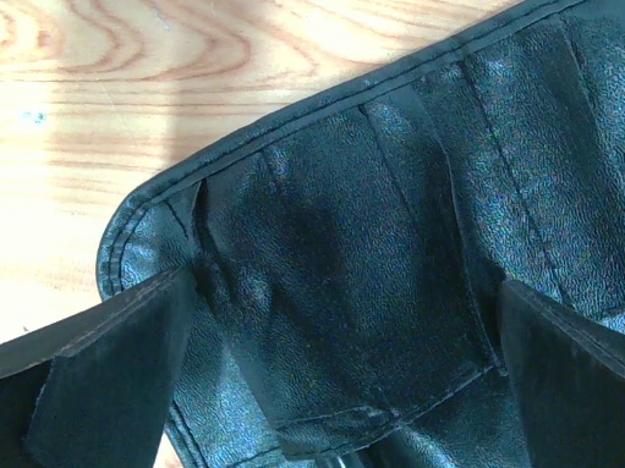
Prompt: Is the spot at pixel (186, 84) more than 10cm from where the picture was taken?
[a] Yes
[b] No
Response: a

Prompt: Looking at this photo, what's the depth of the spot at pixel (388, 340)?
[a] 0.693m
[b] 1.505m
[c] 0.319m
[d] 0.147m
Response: d

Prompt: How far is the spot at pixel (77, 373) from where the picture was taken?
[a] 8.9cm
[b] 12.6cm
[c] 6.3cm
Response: a

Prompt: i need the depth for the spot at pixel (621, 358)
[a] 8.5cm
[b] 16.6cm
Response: a

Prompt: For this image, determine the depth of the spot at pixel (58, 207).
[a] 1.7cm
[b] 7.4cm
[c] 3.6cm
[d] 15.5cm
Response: d

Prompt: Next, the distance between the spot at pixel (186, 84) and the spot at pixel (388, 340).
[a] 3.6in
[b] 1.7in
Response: a

